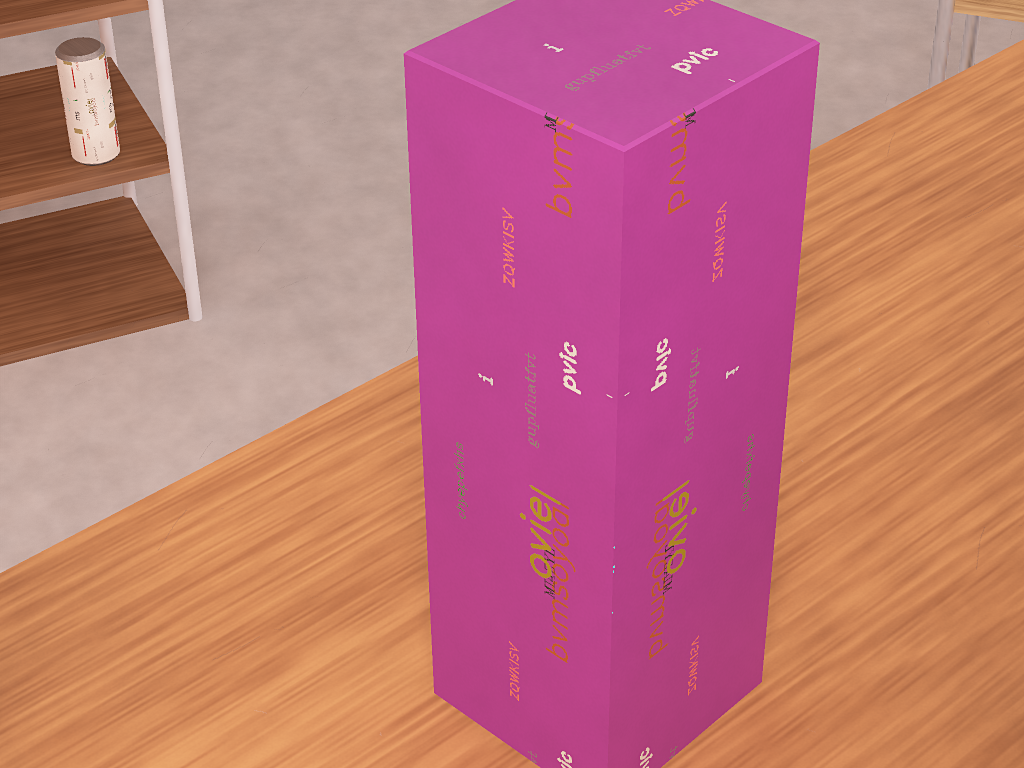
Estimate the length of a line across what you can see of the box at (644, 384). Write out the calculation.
Physical span ≈ 9.5 cm
Endpoints: (419, 384), (788, 384)
Span in pixels = 788 − 419 = 369 px
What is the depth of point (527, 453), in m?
0.483
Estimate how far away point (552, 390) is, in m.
0.465
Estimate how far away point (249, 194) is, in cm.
253.5
